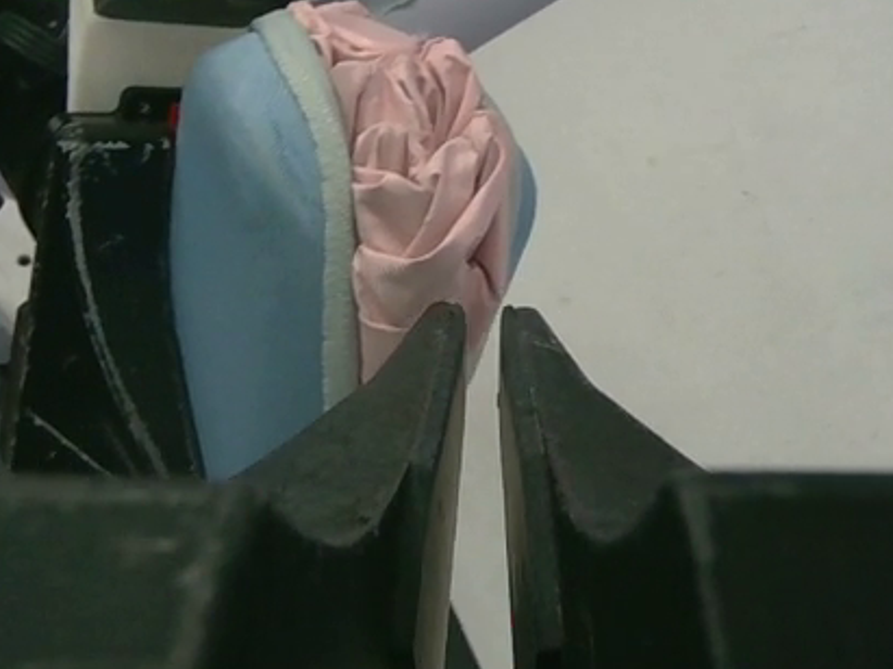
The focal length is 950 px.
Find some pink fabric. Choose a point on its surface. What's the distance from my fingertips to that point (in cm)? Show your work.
Where the fingertips would meet: at (480, 325), depth ~ 14.9 cm
Pink fabric: at (426, 129), depth ~ 16.5 cm
Ahead = object depth - fingertip depth = 16.5 - 14.9 = 1.6 cm
Right of the fingertips ~ -1.0 cm
Down from the fingertips ~ -3.2 cm
Distance = sqrt(ahead**2 + right**2 + down**2) = sqrt(1.6**2 + (-1.0)**2 + (-3.2)**2) = 3.7 cm
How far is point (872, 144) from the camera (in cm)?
57.5
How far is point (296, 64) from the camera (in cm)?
16.6
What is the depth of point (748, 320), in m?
0.52
